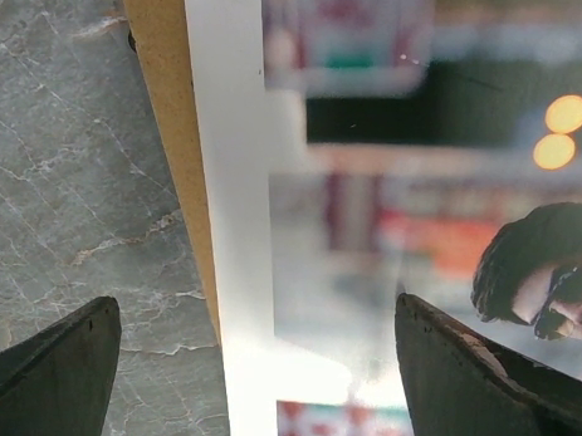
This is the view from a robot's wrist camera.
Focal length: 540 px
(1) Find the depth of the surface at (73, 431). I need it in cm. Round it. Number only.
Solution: 11
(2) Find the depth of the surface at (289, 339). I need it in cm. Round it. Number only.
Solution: 16
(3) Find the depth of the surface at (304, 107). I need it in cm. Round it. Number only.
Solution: 13
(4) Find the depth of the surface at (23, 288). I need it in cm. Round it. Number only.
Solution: 18
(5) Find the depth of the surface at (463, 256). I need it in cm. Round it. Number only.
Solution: 14
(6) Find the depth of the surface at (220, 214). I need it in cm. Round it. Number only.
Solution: 15
